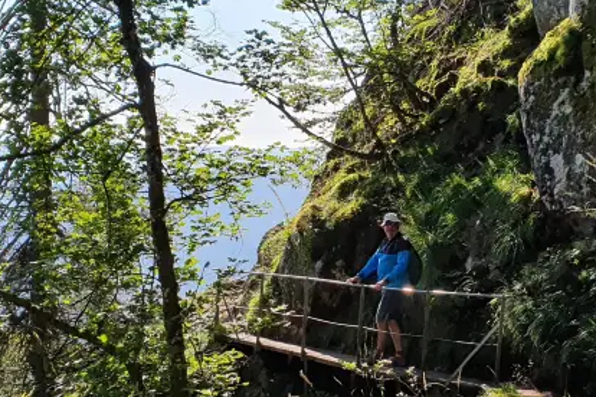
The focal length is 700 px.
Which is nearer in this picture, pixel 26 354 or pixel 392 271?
pixel 26 354

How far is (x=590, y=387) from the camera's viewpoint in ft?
22.0

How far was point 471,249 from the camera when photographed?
947cm

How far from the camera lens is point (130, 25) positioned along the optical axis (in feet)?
19.8

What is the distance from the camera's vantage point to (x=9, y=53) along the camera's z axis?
528cm

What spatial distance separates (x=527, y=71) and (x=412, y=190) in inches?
115

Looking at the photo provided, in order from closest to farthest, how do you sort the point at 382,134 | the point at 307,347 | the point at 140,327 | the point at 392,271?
the point at 140,327, the point at 392,271, the point at 307,347, the point at 382,134

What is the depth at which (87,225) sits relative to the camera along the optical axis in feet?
20.4

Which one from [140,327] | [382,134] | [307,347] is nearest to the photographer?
[140,327]

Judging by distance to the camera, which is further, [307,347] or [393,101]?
[393,101]

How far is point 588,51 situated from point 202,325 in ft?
18.0

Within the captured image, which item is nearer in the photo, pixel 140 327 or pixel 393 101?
pixel 140 327

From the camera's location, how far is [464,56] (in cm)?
1299

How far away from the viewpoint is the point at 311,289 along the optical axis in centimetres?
1143

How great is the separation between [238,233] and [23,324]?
222 centimetres

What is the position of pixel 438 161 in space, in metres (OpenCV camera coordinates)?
(2.35, -0.60, 11.61)

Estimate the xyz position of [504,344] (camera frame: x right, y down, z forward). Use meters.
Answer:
(2.40, 1.70, 7.96)

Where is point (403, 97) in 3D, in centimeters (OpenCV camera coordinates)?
(205, -194, 1353)

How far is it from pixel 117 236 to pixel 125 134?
0.90 metres

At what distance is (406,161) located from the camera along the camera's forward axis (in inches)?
476

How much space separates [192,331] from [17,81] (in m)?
2.67

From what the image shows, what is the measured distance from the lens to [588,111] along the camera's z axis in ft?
26.2

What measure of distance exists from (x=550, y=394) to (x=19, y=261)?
5390 millimetres
